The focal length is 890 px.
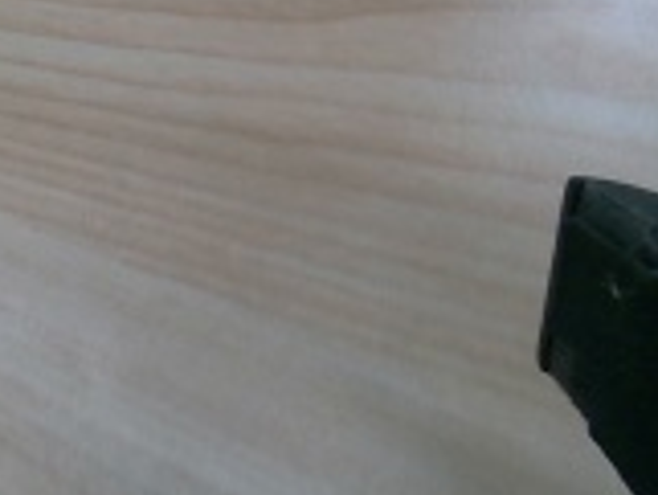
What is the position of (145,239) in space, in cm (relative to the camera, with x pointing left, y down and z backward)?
(2.9, -0.1, -13.7)

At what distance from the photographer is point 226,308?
0.131 metres

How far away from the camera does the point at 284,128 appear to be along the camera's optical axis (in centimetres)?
15.3

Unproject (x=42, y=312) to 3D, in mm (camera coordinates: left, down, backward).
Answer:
(42, 10, -128)

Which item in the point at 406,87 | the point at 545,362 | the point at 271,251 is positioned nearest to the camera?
the point at 545,362

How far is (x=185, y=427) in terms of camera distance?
12.0cm

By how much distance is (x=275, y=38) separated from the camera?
0.545 ft

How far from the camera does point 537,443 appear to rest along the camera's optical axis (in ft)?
0.407

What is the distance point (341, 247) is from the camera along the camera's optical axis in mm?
139

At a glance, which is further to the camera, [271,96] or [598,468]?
[271,96]

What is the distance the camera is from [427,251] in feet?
0.460

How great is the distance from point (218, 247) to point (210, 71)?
3.9 cm

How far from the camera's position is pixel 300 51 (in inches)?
6.49

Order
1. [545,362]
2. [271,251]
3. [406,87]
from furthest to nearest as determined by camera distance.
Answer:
[406,87], [271,251], [545,362]

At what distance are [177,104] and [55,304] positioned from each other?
0.045 metres

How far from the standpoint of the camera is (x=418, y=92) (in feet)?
0.525

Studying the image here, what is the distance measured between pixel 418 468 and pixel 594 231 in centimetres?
4.3

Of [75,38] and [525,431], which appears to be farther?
[75,38]

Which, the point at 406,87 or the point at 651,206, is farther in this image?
the point at 406,87

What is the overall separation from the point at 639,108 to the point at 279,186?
6.2cm

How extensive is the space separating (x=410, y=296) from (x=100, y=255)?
0.153 feet

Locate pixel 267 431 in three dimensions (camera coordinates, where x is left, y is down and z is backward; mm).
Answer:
(9, 24, -121)

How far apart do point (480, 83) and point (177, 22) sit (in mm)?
57
